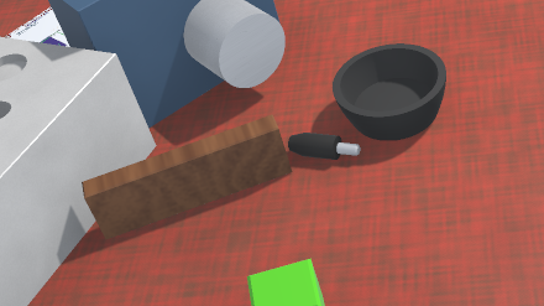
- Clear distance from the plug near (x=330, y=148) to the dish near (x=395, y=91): 0.9 cm
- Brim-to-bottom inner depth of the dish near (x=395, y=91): 1.6 cm
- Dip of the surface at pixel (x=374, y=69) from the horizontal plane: 74°
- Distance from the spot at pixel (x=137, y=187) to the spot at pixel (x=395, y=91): 13.7 cm
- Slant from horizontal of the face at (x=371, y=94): 1°
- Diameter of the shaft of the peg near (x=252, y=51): 4.0 cm
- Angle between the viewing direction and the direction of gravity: 50°
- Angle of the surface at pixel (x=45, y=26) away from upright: 90°
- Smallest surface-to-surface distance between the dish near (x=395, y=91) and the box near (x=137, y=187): 3.2 cm
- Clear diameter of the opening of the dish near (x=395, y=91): 4.9 cm
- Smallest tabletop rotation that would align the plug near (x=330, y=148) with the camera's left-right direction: 23°
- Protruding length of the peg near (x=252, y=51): 3.4 cm
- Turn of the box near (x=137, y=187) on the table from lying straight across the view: 15°
